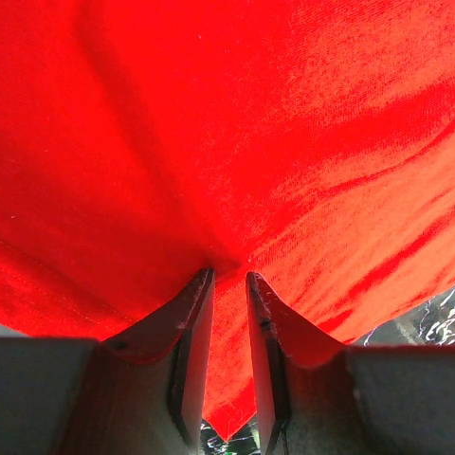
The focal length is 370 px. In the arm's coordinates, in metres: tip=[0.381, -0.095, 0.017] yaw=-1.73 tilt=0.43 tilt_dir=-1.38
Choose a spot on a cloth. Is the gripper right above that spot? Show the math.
Cloth: pixel (336, 147)
Spot straight below the gripper: (225, 275)
Offset right in the image ≈ 0.039 m
Offset up in the image ≈ 0.051 m
Image right, in the arm's axes = (cos(yaw), sin(yaw)) = (cos(-1.73), sin(-1.73)) = (-0.159, -0.987)
Image up, in the arm's axes = (-sin(yaw), cos(yaw)) = (0.987, -0.159)
Move = offset right × image right + offset up × image up = 0.039 × (-0.159, -0.987) + 0.051 × (0.987, -0.159) = (0.044, -0.047) m
New position = tip + move = (0.381, -0.095) + (0.044, -0.047) = (0.425, -0.142) m
Distance to move = √(0.044² + (-0.047)²) = 0.064 m
Lined up (within 0.02 m)? 0.064 ≥ 0.02, so no
